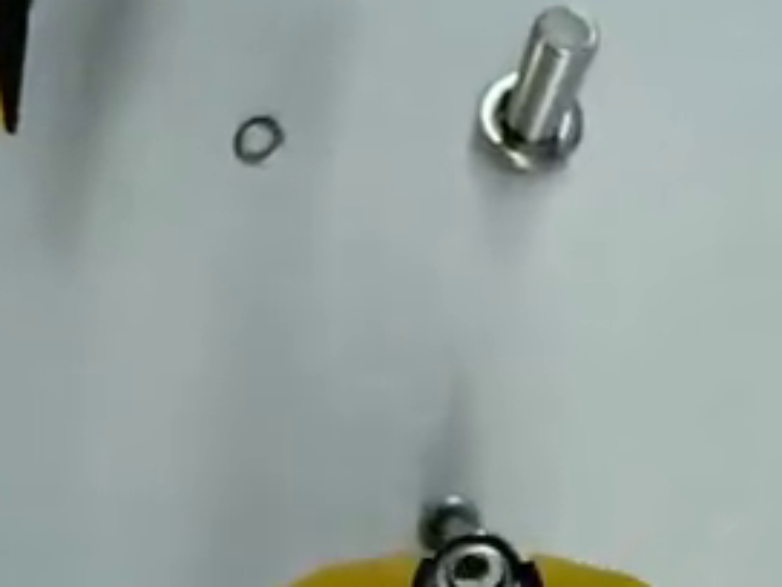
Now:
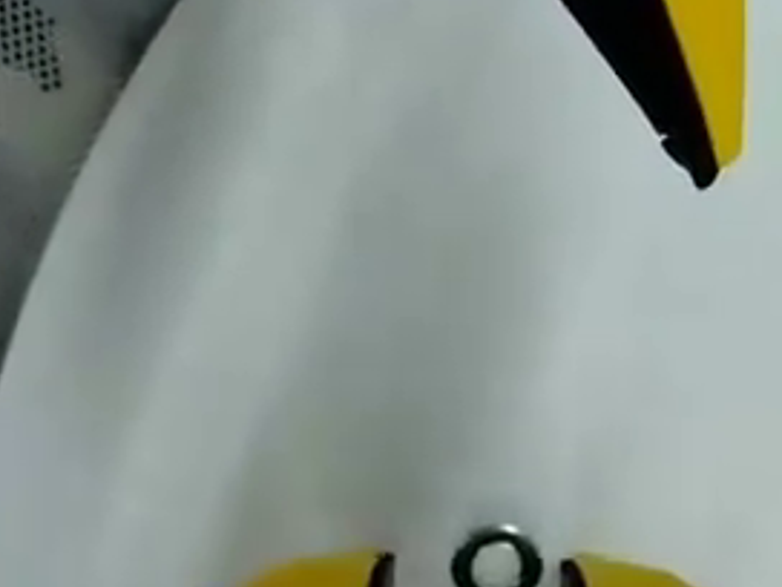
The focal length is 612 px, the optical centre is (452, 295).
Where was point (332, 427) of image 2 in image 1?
[165, 94]
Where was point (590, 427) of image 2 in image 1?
[304, 59]
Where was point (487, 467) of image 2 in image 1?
[248, 89]
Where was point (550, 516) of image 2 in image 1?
[286, 105]
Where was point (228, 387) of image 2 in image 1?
[109, 95]
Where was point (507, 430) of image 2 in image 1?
[257, 70]
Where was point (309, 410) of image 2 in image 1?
[153, 90]
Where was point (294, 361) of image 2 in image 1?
[144, 71]
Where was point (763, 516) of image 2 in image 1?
[424, 87]
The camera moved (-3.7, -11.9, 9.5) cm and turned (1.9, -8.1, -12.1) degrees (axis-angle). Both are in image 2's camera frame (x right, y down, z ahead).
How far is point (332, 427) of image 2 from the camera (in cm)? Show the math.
In image 1: (165, 94)
Lens distortion: too large to triangulate
Estimated depth ~ 13.1 cm
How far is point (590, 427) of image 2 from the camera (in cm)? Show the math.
In image 1: (304, 59)
Lens distortion: too large to triangulate
Estimated depth ~ 12.9 cm
